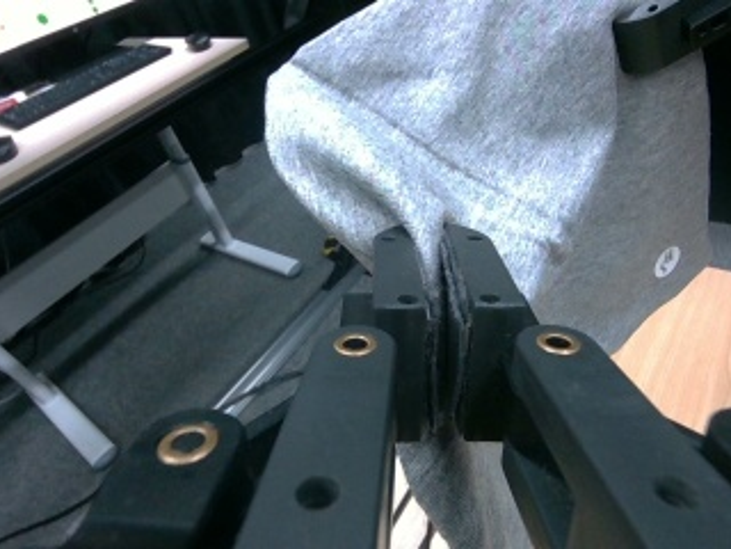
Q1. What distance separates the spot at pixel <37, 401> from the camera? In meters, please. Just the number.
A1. 1.49

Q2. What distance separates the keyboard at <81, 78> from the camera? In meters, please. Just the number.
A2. 1.29

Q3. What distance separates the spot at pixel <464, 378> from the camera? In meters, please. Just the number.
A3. 0.09

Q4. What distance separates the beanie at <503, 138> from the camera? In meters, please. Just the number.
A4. 0.16

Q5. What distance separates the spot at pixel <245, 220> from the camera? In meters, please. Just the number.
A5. 2.05

